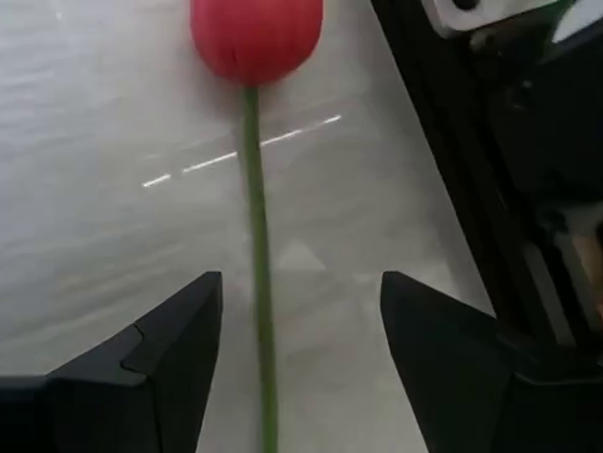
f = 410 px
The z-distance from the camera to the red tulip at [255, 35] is 3.9 inches.
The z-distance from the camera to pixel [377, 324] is 5.2 inches.
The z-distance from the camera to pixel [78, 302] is 4.1 inches.
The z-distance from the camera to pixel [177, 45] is 4.5 inches.
